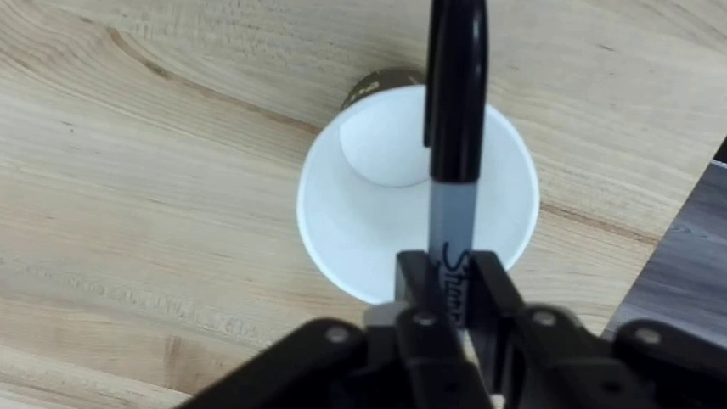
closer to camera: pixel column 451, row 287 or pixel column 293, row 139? pixel column 451, row 287
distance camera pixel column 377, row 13 approx. 0.306 m
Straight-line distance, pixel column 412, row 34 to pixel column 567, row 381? approx. 0.238 m
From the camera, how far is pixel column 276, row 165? approx. 0.335 m
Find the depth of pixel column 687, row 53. approx. 0.318 m
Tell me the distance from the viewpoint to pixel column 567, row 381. approx. 0.101 m
